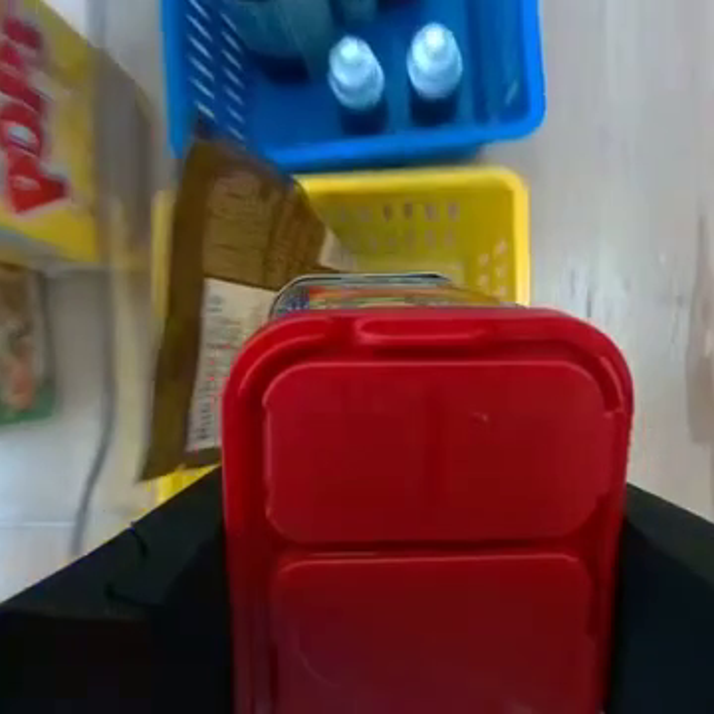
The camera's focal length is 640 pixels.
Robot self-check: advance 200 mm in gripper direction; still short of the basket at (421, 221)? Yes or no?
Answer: no
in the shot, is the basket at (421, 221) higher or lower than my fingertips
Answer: higher
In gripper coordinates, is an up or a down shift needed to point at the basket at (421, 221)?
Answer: up
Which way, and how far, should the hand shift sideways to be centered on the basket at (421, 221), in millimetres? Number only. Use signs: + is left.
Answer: -13
